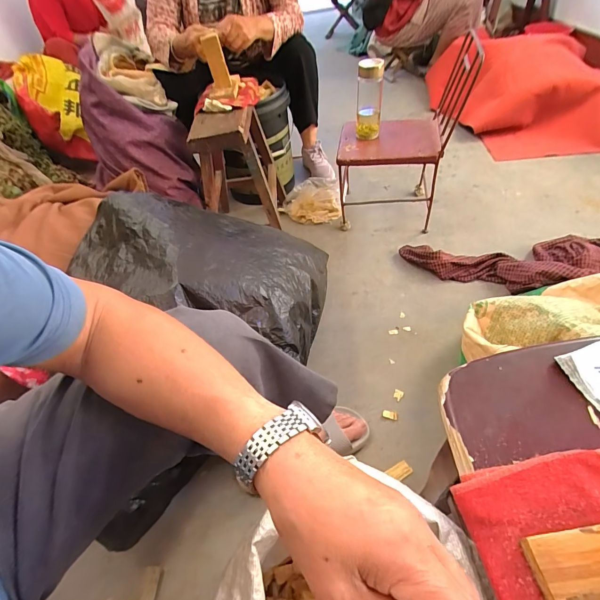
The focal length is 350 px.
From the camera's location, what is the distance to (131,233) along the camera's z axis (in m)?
0.739

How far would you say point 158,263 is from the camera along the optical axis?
67.2cm

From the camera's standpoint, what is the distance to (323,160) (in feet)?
4.802

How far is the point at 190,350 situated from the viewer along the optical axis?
0.916 feet

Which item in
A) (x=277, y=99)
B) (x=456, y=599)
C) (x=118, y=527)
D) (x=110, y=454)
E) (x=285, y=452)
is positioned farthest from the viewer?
(x=277, y=99)

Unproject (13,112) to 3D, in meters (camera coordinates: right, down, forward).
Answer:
(-1.206, -0.790, 1.455)

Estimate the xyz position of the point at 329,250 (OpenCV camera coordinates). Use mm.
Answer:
(99, -164, 1150)

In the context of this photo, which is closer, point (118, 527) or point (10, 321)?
point (10, 321)

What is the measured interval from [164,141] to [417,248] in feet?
2.943

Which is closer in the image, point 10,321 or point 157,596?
point 10,321

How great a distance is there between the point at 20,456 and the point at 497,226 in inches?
49.98

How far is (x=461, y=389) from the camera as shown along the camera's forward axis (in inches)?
13.16

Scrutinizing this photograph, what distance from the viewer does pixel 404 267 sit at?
108.5 centimetres

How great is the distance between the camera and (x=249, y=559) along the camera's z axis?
12.27 inches

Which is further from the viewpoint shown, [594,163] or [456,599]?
[594,163]

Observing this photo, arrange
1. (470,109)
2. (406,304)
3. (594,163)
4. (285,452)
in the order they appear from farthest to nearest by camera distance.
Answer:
(470,109)
(594,163)
(406,304)
(285,452)

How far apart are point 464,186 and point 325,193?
55.4 centimetres

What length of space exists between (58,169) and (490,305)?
1.748 meters

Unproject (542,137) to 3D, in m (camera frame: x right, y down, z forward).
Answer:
(1.061, -0.709, 1.512)

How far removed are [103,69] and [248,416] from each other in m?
1.347

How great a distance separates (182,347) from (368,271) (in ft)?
2.841

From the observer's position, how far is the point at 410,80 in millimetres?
2241

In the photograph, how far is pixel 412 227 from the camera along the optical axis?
116.8 cm
